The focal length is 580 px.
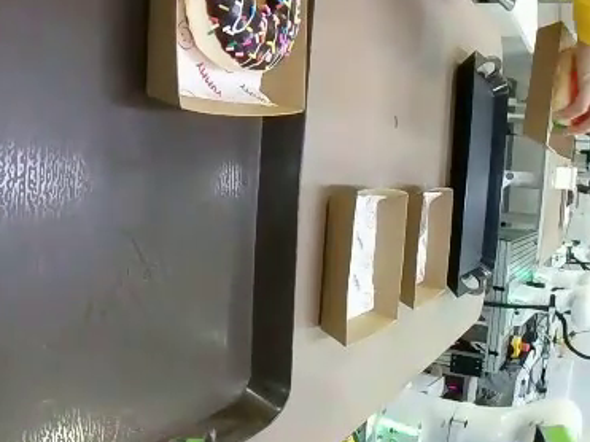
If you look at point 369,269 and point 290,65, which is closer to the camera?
point 290,65

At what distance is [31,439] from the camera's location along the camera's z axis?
260 millimetres

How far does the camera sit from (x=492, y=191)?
3.439 feet

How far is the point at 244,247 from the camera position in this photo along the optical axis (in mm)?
409

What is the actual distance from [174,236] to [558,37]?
450 millimetres

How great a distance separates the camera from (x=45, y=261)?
0.268m

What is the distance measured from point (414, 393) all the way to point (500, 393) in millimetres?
1695

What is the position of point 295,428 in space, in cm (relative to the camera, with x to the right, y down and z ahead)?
(-0.3, 18.8, 50.2)

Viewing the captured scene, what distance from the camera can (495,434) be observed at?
0.969 metres

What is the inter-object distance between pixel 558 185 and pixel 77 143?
249.8 cm

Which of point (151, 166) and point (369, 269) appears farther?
point (369, 269)

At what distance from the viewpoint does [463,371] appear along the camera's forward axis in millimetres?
2628

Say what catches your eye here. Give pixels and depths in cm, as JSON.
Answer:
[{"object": "tray", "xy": [56, 220], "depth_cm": 27.2}]

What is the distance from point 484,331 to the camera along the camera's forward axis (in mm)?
2478

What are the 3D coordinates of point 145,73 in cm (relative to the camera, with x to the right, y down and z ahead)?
(-8.5, -8.3, 31.2)

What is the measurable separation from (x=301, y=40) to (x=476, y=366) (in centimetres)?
248.0

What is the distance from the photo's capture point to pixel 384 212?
622mm

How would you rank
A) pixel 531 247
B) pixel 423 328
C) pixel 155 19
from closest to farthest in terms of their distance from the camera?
1. pixel 155 19
2. pixel 423 328
3. pixel 531 247
